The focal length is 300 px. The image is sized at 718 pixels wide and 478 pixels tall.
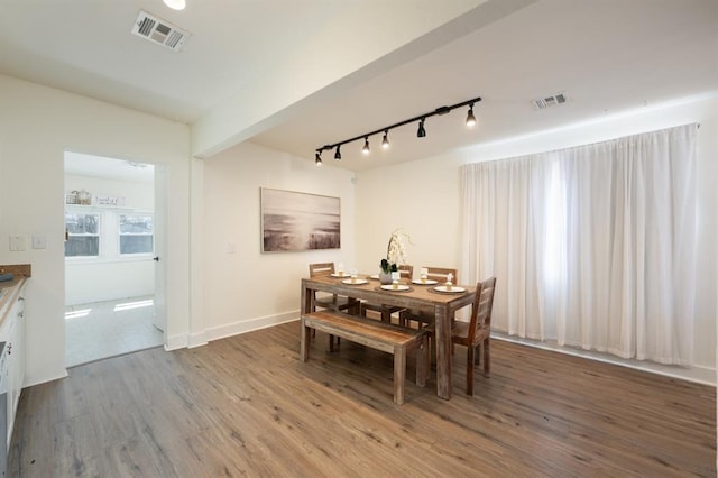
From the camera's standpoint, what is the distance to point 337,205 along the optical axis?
17.1 ft

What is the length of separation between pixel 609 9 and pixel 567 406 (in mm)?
2614

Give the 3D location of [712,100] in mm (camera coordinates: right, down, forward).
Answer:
(3101, -1214, 2611)

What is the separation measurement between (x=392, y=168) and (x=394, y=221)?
890 millimetres

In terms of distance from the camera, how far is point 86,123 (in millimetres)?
2789

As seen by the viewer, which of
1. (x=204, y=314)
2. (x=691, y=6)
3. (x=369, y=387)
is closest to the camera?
(x=691, y=6)

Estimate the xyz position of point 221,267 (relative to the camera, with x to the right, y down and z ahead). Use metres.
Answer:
(-1.75, 0.37, 3.80)

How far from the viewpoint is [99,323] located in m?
4.29

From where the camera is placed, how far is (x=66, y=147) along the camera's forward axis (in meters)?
2.70

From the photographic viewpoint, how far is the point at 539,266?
137 inches

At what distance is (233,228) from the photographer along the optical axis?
3914mm

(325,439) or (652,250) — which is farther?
(652,250)

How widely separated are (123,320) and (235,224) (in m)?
2.42

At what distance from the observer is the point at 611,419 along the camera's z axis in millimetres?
2123

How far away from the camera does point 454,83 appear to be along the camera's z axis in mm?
2383

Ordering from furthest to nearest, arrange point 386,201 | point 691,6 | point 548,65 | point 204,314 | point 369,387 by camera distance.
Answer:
point 386,201, point 204,314, point 369,387, point 548,65, point 691,6

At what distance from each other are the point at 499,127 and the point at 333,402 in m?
3.22

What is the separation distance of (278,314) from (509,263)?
3.23 meters

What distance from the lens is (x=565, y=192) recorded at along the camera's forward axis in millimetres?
3322

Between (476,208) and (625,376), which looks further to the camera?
(476,208)

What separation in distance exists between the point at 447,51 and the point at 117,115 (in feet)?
10.3

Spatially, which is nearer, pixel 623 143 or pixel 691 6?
pixel 691 6

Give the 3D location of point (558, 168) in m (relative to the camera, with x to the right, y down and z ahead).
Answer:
(2.26, -0.80, 3.38)
